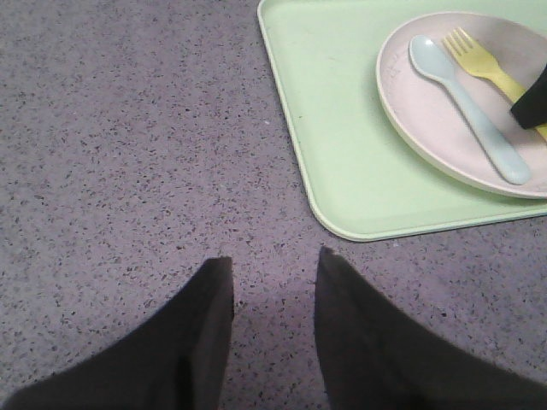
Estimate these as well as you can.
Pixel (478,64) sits 0.385m from the camera.
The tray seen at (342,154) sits 0.322m from the camera.
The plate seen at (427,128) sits 0.340m from the camera.
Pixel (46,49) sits 0.354m from the camera.
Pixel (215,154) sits 0.312m from the camera.
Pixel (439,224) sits 0.282m from the camera.
